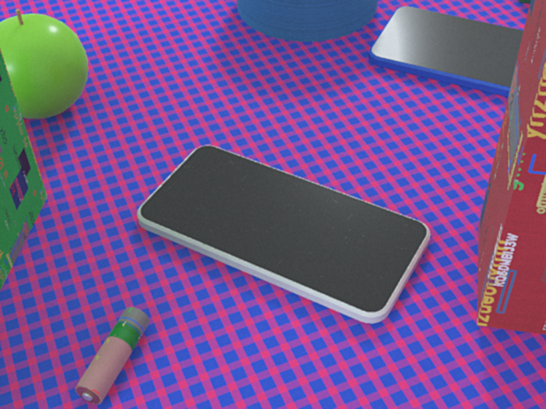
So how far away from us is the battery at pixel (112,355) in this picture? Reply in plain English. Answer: Approximately 15.0 inches.
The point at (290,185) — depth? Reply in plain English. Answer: Roughly 18.5 inches from the viewpoint.
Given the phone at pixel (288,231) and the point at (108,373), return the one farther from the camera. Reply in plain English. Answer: The phone at pixel (288,231), it's more distant.
